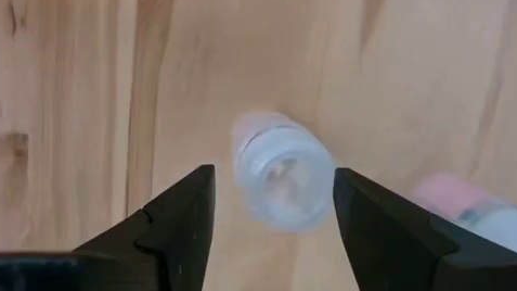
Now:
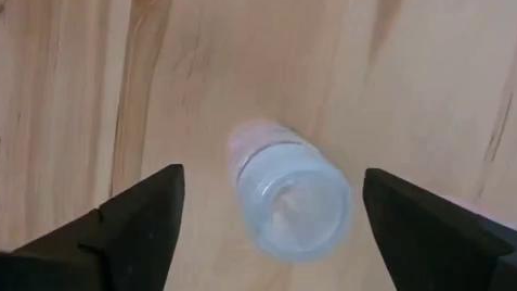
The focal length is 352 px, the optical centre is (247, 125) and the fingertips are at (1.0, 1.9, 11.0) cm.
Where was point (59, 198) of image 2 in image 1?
[81, 187]
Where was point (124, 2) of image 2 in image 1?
[129, 10]
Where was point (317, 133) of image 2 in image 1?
[313, 118]
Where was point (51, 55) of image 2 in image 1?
[68, 62]
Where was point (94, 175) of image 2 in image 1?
[112, 165]
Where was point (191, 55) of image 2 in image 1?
[192, 54]
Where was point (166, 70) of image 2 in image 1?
[171, 69]
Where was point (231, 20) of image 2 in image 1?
[228, 19]
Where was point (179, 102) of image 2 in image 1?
[185, 97]
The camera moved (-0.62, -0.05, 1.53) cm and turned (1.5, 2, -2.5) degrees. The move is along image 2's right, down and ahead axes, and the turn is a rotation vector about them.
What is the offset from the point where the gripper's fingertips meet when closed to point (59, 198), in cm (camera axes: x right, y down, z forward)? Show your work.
Match in image 1: (81, 187)
Lens distortion: small
Corrected for the turn = (81, 187) rotated by (-1.5, -2, 2.5) degrees = (62, 190)
Disparity in y = 190 - 198 = -8 px, too small to triangulate
Depth by eye: about 15.7 cm
Right of the camera = (x - centre x) * depth / focal length = (59 - 247) * 15.7 / 352 = -8.4 cm
Down from the camera = (y - centre y) * depth / focal length = (198 - 125) * 15.7 / 352 = 3.3 cm
Offset = (right, down, depth) - fingertips = (-8.4, 3.3, 15.7) - (1.0, 1.9, 11.0) = (-9.4, 1.4, 4.7) cm
If I closed now, would that point be between the fingertips? no
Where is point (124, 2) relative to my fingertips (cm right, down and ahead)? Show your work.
Match in image 1: (129, 10)
Lens distortion: small, but the shift is too small to rely on once the turn is undone
Depth by eye: about 15.2 cm
Right of the camera = (x - centre x) * depth / focal length = (124 - 247) * 15.2 / 352 = -5.3 cm
Down from the camera = (y - centre y) * depth / focal length = (2 - 125) * 15.2 / 352 = -5.3 cm
Offset = (right, down, depth) - fingertips = (-5.3, -5.3, 15.2) - (1.0, 1.9, 11.0) = (-6.3, -7.2, 4.2) cm
If I closed now, would that point be between the fingertips? no
